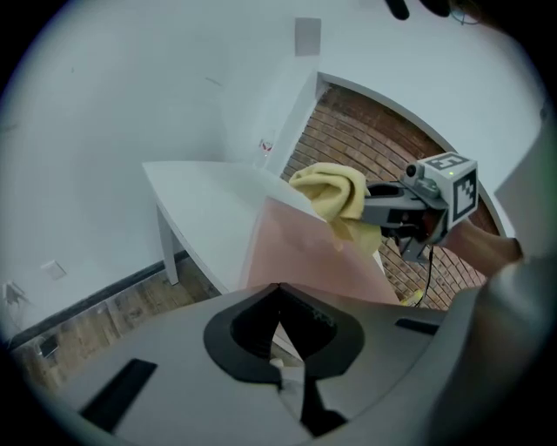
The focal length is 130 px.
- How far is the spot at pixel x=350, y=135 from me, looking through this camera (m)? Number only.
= 0.642
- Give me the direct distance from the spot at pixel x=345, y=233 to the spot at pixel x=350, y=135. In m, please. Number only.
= 0.783
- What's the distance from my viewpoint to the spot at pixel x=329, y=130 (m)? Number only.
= 0.687
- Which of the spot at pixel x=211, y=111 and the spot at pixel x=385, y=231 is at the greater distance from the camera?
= spot at pixel x=211, y=111
